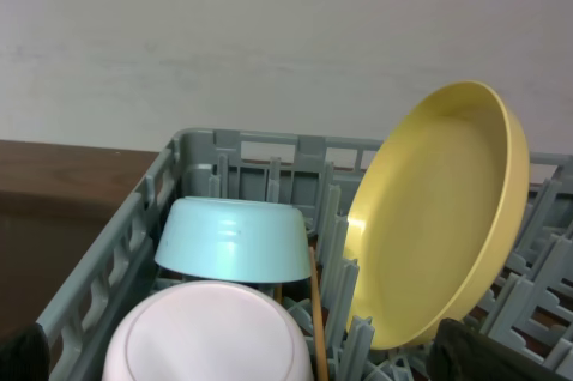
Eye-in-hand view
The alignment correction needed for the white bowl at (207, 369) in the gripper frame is 1.1 cm to the left and 6.5 cm down.
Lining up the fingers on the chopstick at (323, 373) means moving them 6.0 cm to the right and 13.5 cm down.
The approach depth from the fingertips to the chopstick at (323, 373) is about 12.1 cm.
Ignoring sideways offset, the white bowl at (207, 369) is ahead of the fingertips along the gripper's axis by 5.8 cm.
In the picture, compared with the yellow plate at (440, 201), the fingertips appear lower.
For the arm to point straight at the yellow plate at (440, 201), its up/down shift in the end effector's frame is 3.1 cm down.
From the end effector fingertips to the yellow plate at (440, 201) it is 22.6 cm.
